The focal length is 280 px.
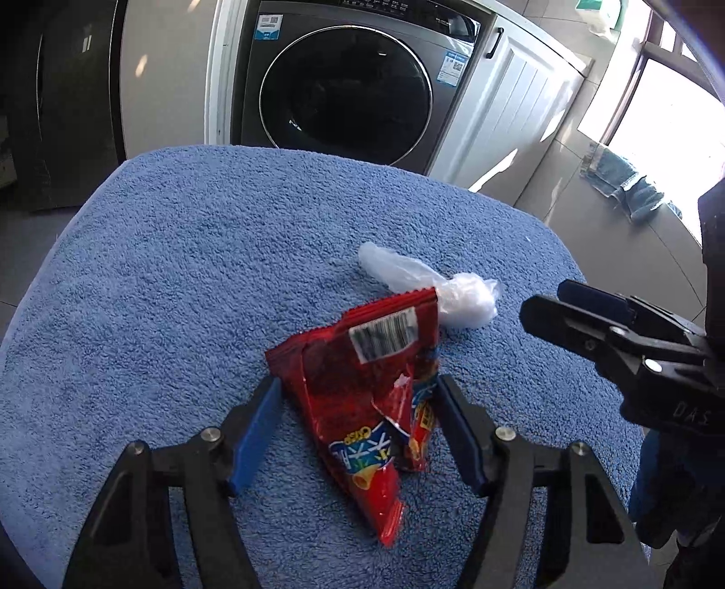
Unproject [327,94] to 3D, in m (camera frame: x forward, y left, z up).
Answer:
(0.587, 0.084, 0.566)

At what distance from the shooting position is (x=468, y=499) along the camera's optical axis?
0.352 ft

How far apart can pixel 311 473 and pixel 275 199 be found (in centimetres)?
19.6

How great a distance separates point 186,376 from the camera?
113 millimetres

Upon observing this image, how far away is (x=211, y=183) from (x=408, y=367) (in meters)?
0.22

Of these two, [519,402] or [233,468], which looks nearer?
[233,468]

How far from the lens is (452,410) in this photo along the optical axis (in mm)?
91

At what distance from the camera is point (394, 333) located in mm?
92

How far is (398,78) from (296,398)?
2.585 ft

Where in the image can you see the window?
(670,113)

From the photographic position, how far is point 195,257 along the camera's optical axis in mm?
157

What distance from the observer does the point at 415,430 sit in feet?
0.33

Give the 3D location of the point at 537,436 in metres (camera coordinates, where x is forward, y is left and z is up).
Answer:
(0.137, -0.114, -0.084)

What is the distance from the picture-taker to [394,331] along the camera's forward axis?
0.302ft

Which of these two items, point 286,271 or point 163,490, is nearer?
point 163,490

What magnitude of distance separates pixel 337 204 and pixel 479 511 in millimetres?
239

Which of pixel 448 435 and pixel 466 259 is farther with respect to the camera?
pixel 466 259

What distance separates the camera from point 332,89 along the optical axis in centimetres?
57.6
